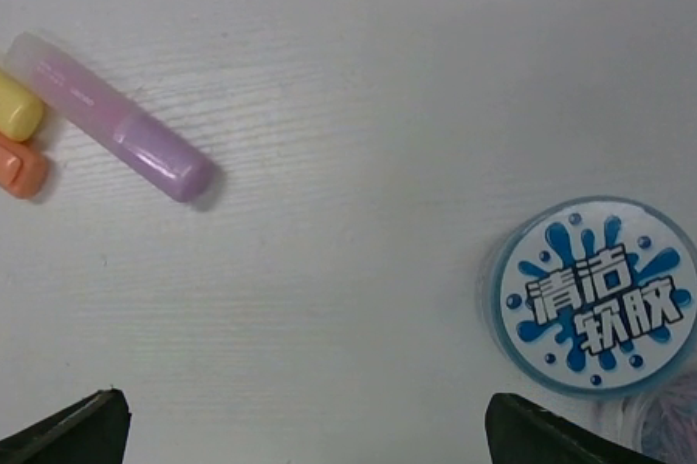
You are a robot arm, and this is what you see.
Estimate the pink highlighter @ (133,136)'s real width, not how big it looks in the image. (Unit: centimeters) Use a full sentence. -> The real width of the pink highlighter @ (133,136) is roughly 2.5 cm.
how far is the blue printed lid @ (598,283) from the orange highlighter @ (17,167) in real life
(Unit: centimeters) Use a full sentence. -> Between the orange highlighter @ (17,167) and the blue printed lid @ (598,283), the distance is 25.4 cm.
